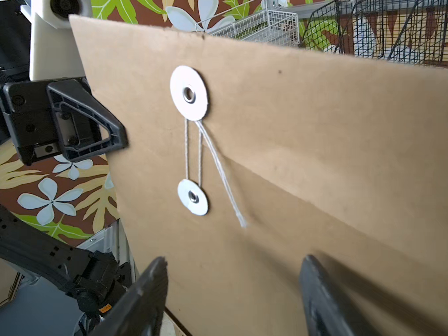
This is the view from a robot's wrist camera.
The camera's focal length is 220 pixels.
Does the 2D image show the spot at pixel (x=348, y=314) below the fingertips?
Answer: Yes.
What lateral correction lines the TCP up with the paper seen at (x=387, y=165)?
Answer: Approximately 0.044 m right.
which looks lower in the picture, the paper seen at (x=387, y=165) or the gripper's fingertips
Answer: In the picture, the gripper's fingertips appear lower than the paper seen at (x=387, y=165).
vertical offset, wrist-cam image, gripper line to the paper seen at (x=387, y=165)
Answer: 0.053 m up in the wrist view.
